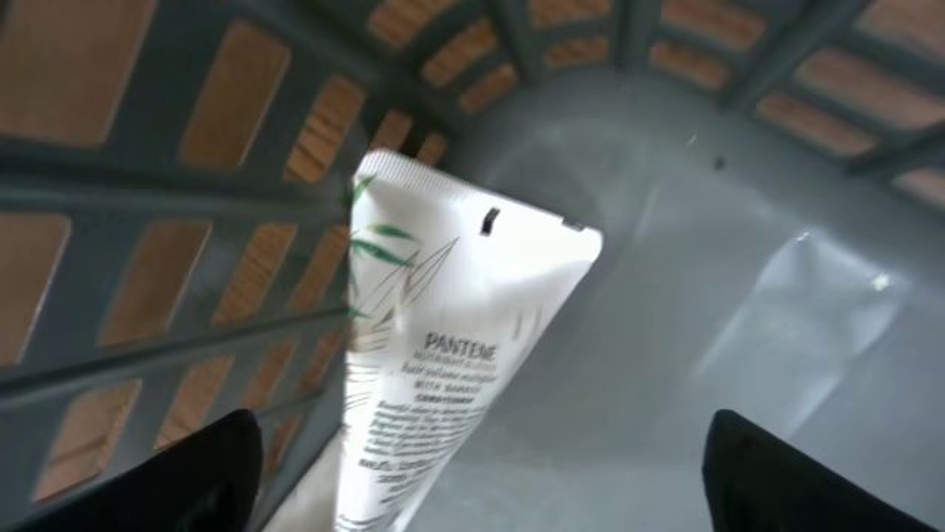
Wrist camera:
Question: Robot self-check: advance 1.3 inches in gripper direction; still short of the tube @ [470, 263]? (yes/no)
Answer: Yes

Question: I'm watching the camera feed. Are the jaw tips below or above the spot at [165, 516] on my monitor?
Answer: Above

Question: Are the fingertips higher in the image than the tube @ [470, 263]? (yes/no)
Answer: No

